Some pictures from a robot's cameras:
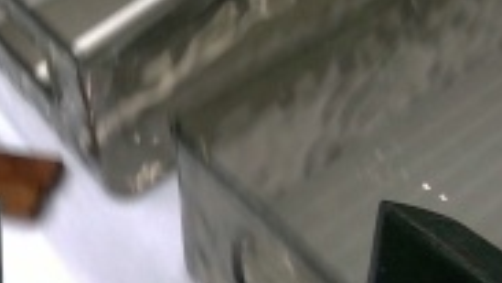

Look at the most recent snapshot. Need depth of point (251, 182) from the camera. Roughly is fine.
About 0.23m.
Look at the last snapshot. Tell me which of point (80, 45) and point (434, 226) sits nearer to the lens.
Point (434, 226).
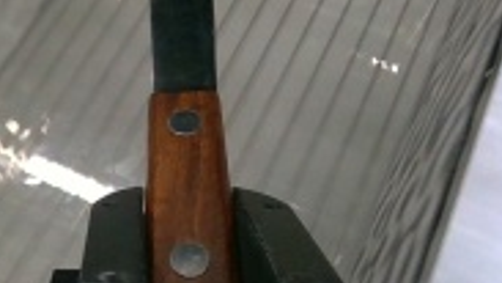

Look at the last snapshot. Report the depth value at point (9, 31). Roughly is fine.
About 0.22m.
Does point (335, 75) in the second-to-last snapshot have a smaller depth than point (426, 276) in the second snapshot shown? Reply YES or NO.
NO.
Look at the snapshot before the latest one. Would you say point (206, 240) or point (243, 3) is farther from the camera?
Point (243, 3).
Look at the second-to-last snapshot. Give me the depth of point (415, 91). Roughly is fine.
About 0.28m.
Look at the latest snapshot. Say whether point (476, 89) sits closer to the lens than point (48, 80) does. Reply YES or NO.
YES.
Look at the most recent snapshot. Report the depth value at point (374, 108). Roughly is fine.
About 0.23m.
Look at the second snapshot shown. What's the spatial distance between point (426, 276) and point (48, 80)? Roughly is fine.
About 0.16m.
